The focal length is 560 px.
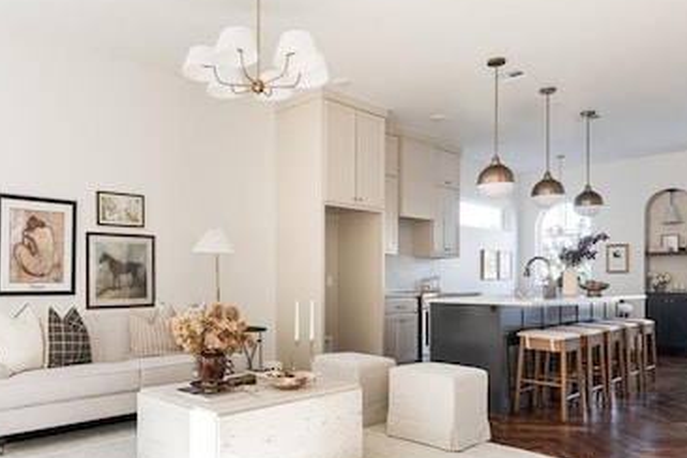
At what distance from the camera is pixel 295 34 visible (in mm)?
3066

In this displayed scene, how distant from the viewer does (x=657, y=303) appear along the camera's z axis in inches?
372

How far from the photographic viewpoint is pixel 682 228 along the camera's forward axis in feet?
31.9

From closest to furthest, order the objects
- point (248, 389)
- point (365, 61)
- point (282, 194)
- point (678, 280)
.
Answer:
point (248, 389)
point (365, 61)
point (282, 194)
point (678, 280)

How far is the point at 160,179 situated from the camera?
5.16m

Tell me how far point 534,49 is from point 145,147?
3453 millimetres

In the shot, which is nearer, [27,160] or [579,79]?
[27,160]

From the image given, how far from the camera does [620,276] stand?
9.94 metres

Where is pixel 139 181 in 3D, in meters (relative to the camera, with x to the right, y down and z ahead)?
(-1.88, -0.44, 4.99)

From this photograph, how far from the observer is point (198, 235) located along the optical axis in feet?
17.9

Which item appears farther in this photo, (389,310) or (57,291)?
(389,310)

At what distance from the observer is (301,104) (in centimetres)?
601

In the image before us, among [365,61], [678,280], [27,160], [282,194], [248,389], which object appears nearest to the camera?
[248,389]

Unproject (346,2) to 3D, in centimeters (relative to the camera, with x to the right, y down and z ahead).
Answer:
(-2, -155, 411)

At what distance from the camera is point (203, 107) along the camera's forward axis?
18.4ft

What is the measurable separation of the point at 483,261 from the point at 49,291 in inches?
290

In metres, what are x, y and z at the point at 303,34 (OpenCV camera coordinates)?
(-0.24, -1.02, 3.08)

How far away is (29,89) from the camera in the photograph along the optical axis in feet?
14.1

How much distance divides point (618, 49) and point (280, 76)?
334 cm

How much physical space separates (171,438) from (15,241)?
2.38 meters

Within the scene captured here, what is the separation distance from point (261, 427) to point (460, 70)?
13.1 feet

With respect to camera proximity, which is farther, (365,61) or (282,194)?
(282,194)

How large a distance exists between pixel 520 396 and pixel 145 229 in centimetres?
373
